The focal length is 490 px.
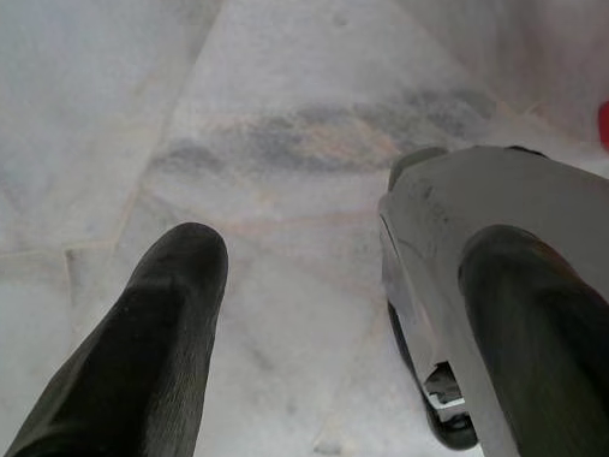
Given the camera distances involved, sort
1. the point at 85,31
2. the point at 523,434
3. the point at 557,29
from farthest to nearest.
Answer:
the point at 85,31, the point at 557,29, the point at 523,434

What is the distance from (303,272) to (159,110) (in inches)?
9.63

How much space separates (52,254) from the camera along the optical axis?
1.924ft

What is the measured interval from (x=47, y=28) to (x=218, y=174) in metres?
0.26

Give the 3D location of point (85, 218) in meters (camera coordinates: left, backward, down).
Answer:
(0.256, -0.578, -0.012)

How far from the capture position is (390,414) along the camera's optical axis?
1.774 feet

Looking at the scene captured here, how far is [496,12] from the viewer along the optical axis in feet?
1.66

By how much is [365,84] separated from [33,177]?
1.318 feet

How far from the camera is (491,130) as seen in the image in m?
0.51

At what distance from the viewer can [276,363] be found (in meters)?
0.56

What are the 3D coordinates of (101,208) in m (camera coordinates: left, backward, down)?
(0.236, -0.574, -0.023)

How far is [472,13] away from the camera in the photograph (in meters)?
0.51

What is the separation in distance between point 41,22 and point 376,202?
0.44 meters

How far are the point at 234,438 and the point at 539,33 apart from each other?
55.7cm

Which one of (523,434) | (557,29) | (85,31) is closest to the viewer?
(523,434)

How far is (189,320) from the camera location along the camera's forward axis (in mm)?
75

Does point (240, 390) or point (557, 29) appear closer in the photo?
point (557, 29)

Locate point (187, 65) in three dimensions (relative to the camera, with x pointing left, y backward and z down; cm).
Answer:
(12.9, -55.0, -18.1)

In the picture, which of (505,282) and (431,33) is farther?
(431,33)

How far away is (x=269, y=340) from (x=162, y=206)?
0.644ft

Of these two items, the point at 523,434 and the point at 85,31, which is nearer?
the point at 523,434

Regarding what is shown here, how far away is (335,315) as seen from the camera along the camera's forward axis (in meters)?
0.54

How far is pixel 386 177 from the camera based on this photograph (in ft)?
1.73
